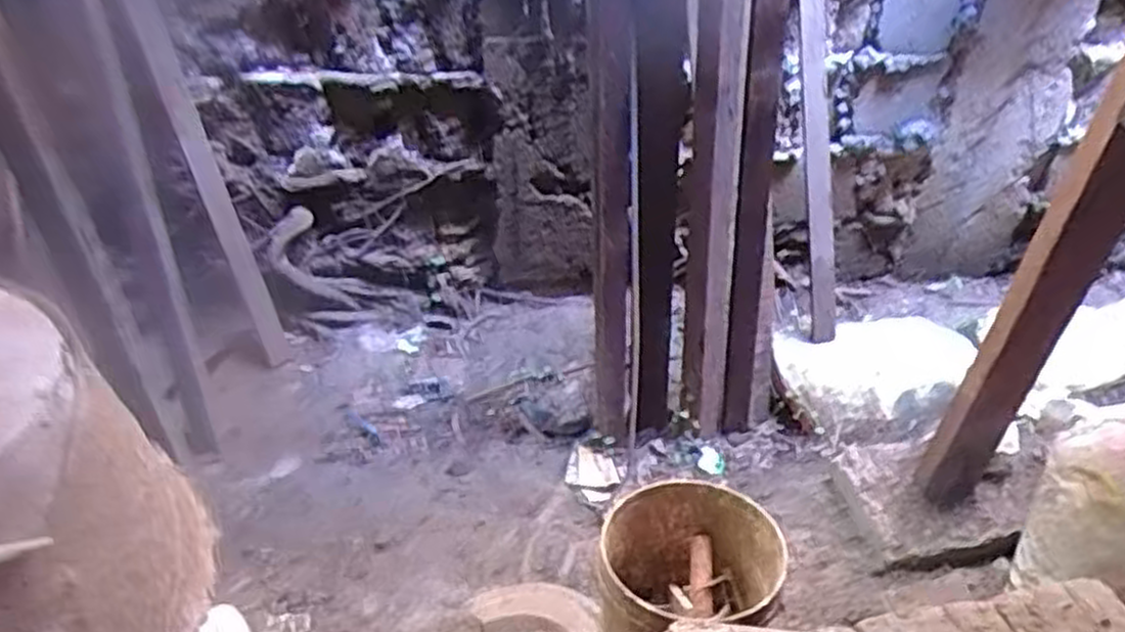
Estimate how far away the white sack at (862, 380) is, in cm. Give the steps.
Opposite edges: (776, 374), (976, 350)
Real span ≈ 43.9 cm
Span in the image = √((976 − 776)² + (374 − 350)²) = 201 px
Focal length ≈ 810 px
Depth = focal length × real span / span in the image = 810 × 43.9 / 201 = 176.9 cm
